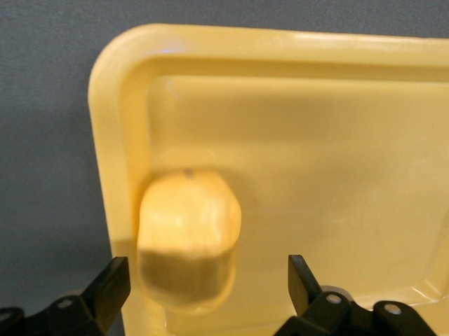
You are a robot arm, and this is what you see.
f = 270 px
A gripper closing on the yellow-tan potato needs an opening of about 58 mm.
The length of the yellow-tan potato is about 88 mm.
